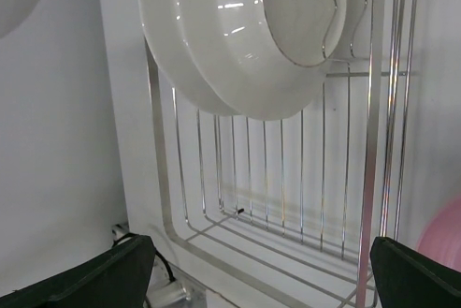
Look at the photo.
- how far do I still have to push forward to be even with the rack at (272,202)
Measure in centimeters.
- Approx. 23.2 centimeters
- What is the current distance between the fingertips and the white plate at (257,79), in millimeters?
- Approx. 171 millimeters
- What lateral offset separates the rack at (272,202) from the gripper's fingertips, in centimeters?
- Right 1.4 centimeters
